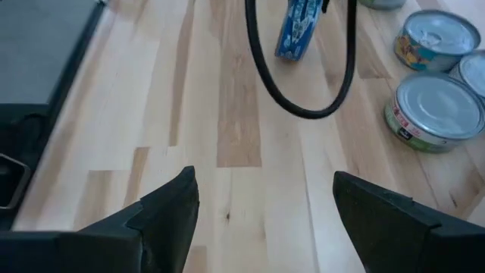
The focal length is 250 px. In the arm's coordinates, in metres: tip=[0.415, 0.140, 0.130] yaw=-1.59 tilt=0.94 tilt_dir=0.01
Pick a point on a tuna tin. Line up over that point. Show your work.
Tuna tin: pixel (433, 111)
Spot straight below the gripper: (264, 240)
Gap right in the picture ≈ 0.176 m
Gap up in the picture ≈ 0.117 m
Picture right, in the arm's axes = (cos(yaw), sin(yaw)) = (cos(-1.59), sin(-1.59)) = (-0.019, -1.000)
Picture up, in the arm's axes = (-sin(yaw), cos(yaw)) = (1.000, -0.019)
Move = gap right * picture right + gap up * picture up = 0.176 * (-0.019, -1.000) + 0.117 * (1.000, -0.019) = (0.114, -0.178) m
New position = tip + move = (0.415, 0.140) + (0.114, -0.178) = (0.529, -0.038) m
Length of the move = sqrt(0.114^2 + (-0.178)^2) = 0.211 m
Already lined up (within 0.02 m)? 0.211 >= 0.02, so no
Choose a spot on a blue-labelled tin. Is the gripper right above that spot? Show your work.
Blue-labelled tin: pixel (300, 21)
Spot straight below the gripper: (264, 240)
Gap right in the picture ≈ 0.048 m
Gap up in the picture ≈ 0.223 m
Picture right, in the arm's axes = (cos(yaw), sin(yaw)) = (cos(-1.59), sin(-1.59)) = (-0.019, -1.000)
Picture up, in the arm's axes = (-sin(yaw), cos(yaw)) = (1.000, -0.019)
Move = gap right * picture right + gap up * picture up = 0.048 * (-0.019, -1.000) + 0.223 * (1.000, -0.019) = (0.222, -0.052) m
New position = tip + move = (0.415, 0.140) + (0.222, -0.052) = (0.637, 0.088) m
Length of the move = sqrt(0.222^2 + (-0.052)^2) = 0.228 m
Lined up (within 0.02 m)? 0.228 >= 0.02, so no
